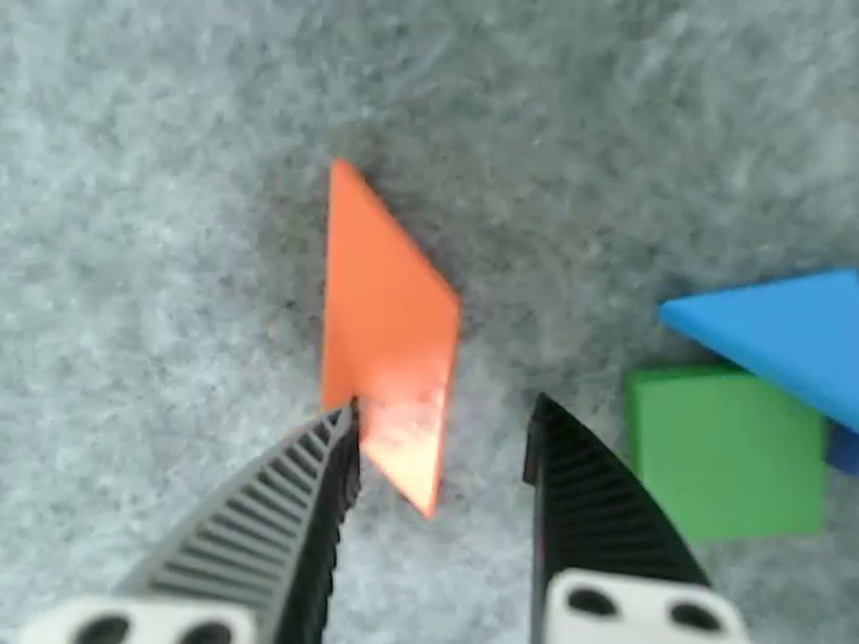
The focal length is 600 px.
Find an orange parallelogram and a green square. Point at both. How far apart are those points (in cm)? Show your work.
Orange parallelogram: at (387, 326), depth ≈ 11.4 cm
Green square: at (725, 452), depth ≈ 11.5 cm
Difference in the image plane ≈ 6.8 cm
Depth difference = 11.5 − 11.4 = 0.1 cm
Distance = √(difference in the image plane² + depth difference²) = √(6.8² + 0.1²) = 6.8 cm
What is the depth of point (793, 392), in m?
0.11
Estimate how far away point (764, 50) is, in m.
0.10
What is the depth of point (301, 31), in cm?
10.4
